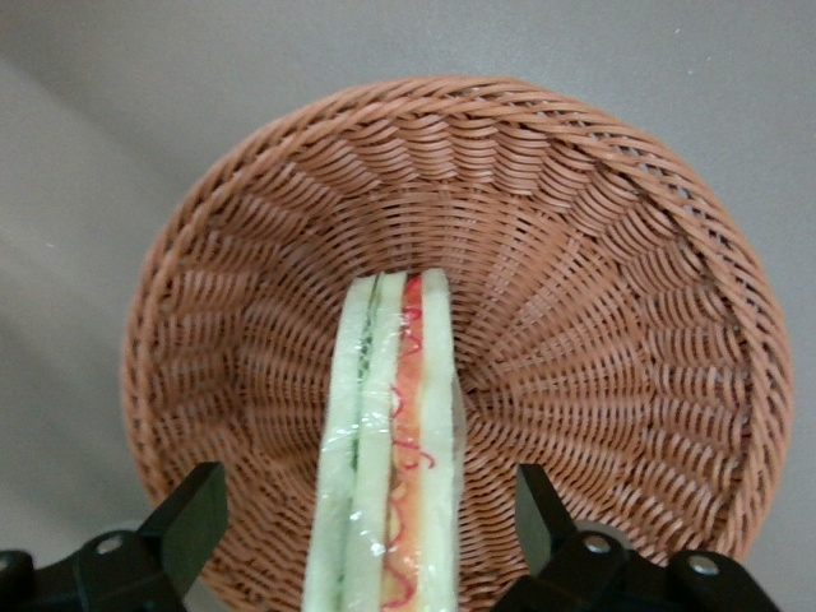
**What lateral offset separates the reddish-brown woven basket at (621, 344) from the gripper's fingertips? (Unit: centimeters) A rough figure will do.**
With respect to the gripper tips, the lateral displacement of the reddish-brown woven basket at (621, 344) is 12 cm right.

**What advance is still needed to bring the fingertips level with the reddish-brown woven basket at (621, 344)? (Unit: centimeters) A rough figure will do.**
The axial distance from the jaws to the reddish-brown woven basket at (621, 344) is 8 cm.

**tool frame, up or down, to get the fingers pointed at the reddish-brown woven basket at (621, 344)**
In the gripper frame, pointing straight at the reddish-brown woven basket at (621, 344) requires the gripper to move up.

